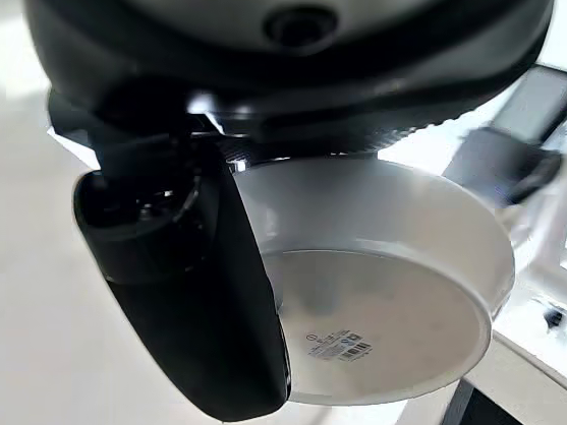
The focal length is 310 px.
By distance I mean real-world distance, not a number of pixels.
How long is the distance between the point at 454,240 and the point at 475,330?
4.5 cm

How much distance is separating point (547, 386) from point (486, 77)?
538 mm

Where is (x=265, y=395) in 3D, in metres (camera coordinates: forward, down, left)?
(0.070, 0.044, 0.004)

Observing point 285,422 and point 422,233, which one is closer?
point 422,233

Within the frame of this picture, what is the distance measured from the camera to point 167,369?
63 mm

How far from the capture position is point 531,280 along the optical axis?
0.486 metres

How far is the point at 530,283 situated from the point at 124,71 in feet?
2.024

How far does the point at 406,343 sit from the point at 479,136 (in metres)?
0.882

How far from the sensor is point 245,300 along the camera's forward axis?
5.9 centimetres

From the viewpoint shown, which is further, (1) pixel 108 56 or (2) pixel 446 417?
(2) pixel 446 417

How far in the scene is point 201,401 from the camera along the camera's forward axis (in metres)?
0.066

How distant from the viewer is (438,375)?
149mm

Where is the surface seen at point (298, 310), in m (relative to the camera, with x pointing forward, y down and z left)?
(0.125, 0.041, -0.007)

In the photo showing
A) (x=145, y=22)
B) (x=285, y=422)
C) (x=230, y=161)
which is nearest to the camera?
(x=145, y=22)

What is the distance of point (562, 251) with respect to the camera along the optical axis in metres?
0.517

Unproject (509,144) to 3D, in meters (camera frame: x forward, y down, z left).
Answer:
(0.814, -0.168, -0.568)

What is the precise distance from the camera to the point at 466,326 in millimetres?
127

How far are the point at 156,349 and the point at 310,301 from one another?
2.85 inches

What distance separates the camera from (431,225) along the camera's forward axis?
112 millimetres

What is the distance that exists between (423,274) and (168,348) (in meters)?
0.089

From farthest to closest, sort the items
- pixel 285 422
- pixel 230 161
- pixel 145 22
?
pixel 285 422, pixel 230 161, pixel 145 22

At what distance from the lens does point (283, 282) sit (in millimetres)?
113

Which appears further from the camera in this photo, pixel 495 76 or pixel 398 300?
pixel 398 300
